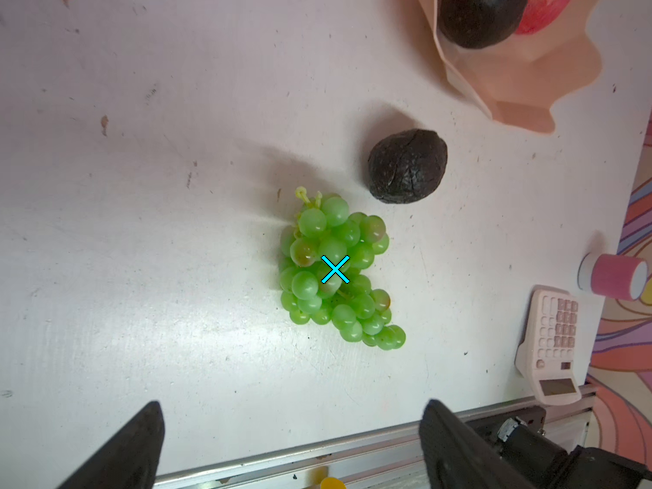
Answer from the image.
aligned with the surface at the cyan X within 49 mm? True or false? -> true
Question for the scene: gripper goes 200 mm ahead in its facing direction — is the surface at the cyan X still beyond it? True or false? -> false
